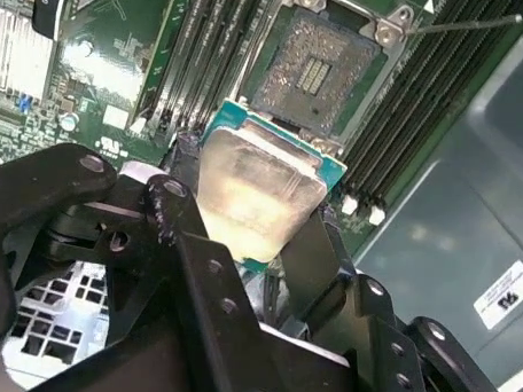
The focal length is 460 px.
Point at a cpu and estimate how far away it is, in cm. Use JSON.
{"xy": [250, 181], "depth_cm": 14.3}
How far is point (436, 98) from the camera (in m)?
0.258
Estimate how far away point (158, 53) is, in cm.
22.1
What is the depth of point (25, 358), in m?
0.281
